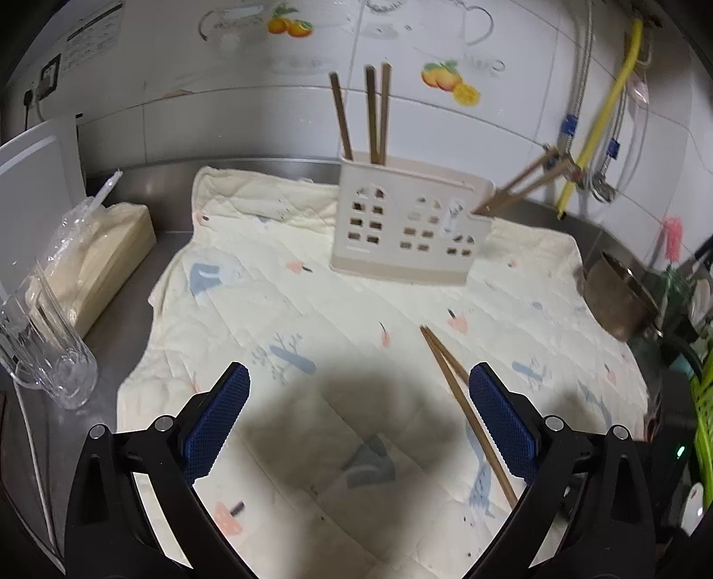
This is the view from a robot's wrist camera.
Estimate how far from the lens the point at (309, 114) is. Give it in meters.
0.330

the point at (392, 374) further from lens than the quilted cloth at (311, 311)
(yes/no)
no

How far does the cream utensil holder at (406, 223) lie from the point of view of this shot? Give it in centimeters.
30.2

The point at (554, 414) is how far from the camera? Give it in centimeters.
21.6

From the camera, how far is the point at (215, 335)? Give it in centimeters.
24.0

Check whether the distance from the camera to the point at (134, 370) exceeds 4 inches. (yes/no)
yes

